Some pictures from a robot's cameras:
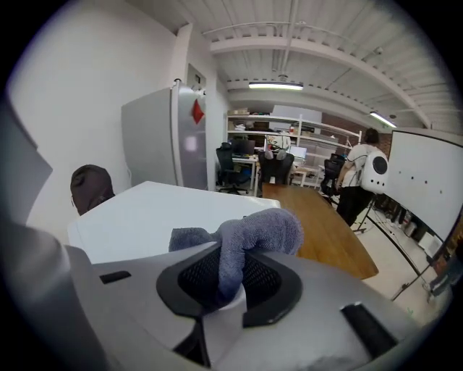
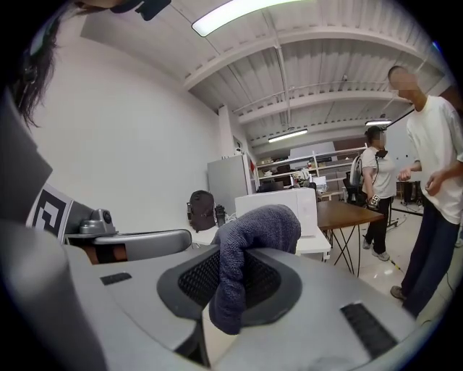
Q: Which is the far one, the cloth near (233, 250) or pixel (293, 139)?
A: Pixel (293, 139).
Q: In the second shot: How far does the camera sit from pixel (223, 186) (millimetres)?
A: 1349 millimeters.
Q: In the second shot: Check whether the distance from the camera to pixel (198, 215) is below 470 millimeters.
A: No.
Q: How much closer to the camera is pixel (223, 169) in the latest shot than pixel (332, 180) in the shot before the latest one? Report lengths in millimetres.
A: 370 millimeters.
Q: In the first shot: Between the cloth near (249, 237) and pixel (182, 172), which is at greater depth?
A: Pixel (182, 172).
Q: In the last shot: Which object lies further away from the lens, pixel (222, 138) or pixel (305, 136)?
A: Pixel (305, 136).
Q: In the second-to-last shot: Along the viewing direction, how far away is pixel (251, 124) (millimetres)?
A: 3711 millimeters.
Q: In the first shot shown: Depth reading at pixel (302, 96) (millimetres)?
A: 2305 millimeters.
